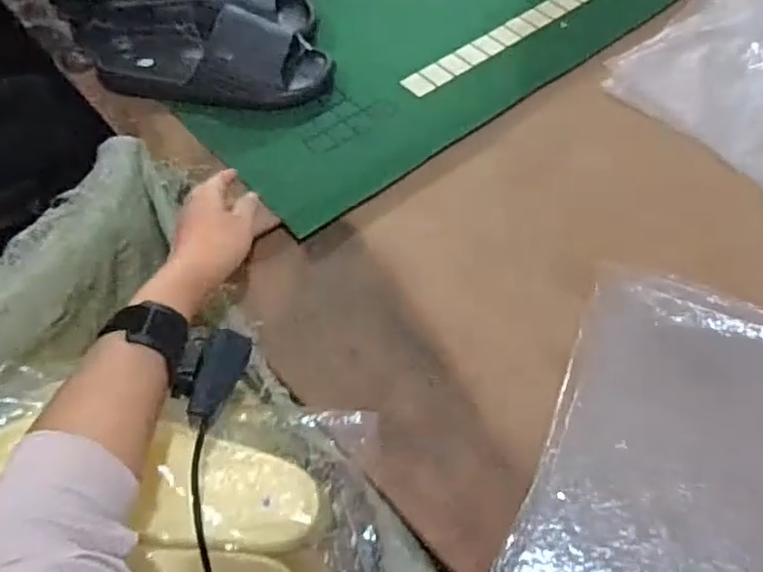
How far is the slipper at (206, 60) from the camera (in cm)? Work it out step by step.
Edge pixels: (79, 38), (334, 67)
True span across the view ≈ 30.6 cm
Span in the image = √((334 − 79)² + (67 − 38)²) = 257 px
Focal length ≈ 630 px
Distance = focal length × true span / span in the image = 630 × 30.6 / 257 = 75.0 cm
